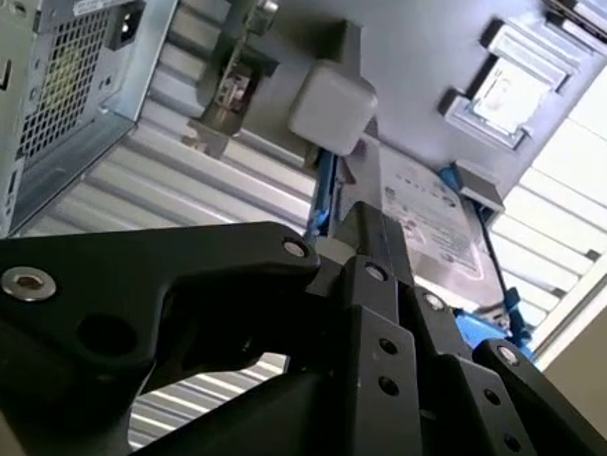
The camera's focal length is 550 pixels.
Between the spot at pixel (519, 159) and the spot at pixel (602, 391), how far is it, in millimetres? Digits only.
1466

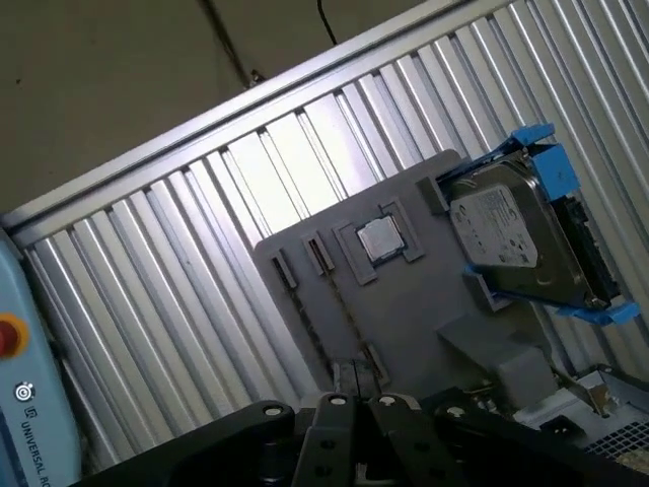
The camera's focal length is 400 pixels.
Between the spot at pixel (224, 443) and the spot at pixel (206, 335), how far is it, in millimetres? Digits only.
293

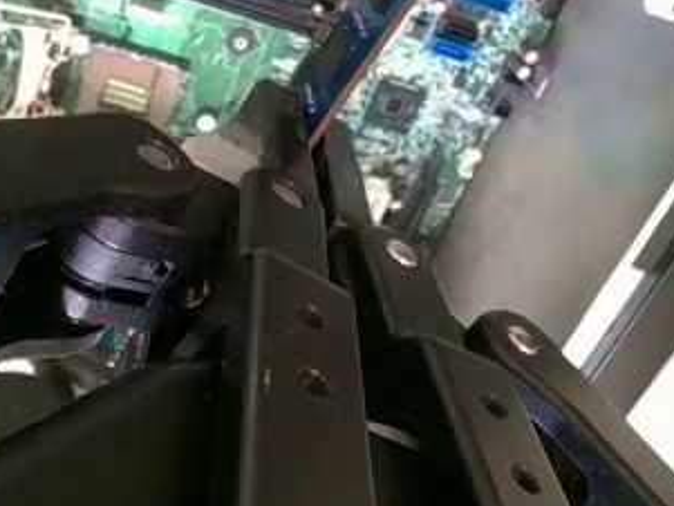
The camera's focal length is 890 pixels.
Between the spot at pixel (442, 283) and the spot at pixel (413, 231), how far is it, in millimetres? Digits only.
27

